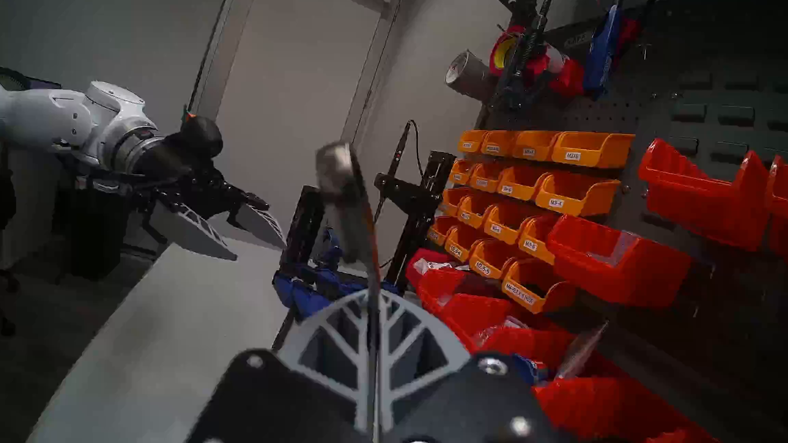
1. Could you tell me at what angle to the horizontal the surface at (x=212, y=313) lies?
0 degrees
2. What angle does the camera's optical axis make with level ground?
8 degrees
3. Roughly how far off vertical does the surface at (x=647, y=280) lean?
9 degrees
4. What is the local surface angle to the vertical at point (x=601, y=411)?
5 degrees
